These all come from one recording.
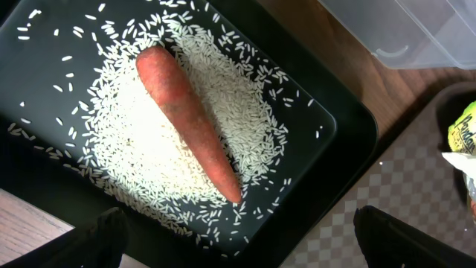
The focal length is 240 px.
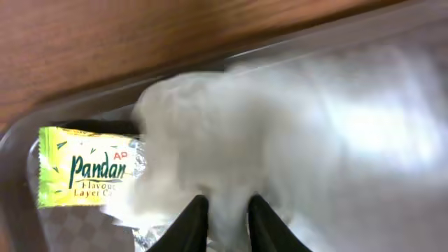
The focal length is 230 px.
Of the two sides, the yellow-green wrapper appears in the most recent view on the left.
